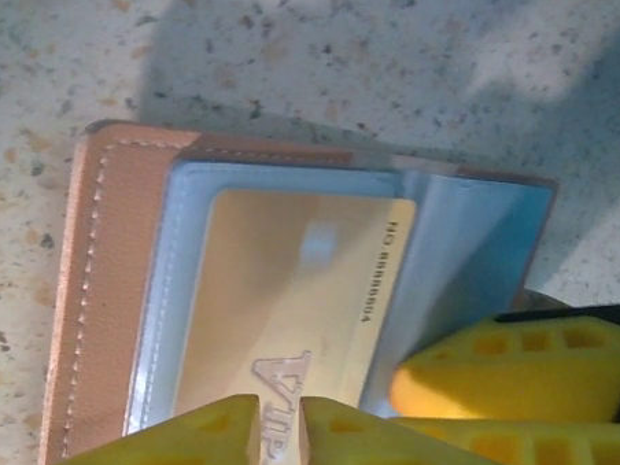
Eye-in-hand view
The spot at pixel (111, 163) is how far from the camera? around 3.2 in
The spot at pixel (574, 442) is how far from the camera? around 4.6 in
The spot at pixel (261, 203) is how far from the camera? around 3.9 in
The spot at pixel (391, 15) is how far from the camera? around 4.6 in
